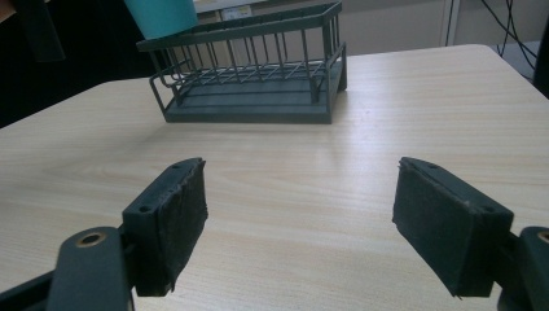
I want to know how far the rack at <259, 78> is from the spot at pixel <351, 40>. Answer in meters. Answer: 1.373
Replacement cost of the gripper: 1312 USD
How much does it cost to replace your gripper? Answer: Replacing the gripper costs 1312 USD.
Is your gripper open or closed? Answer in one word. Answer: Open
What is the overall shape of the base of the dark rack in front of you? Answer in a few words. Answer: Rectangular
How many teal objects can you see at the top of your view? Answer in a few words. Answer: Just one
Could you tell me how far apart the spot at pixel <102, 223> and the spot at pixel <210, 174> really are? Answer in meters. Answer: 0.094
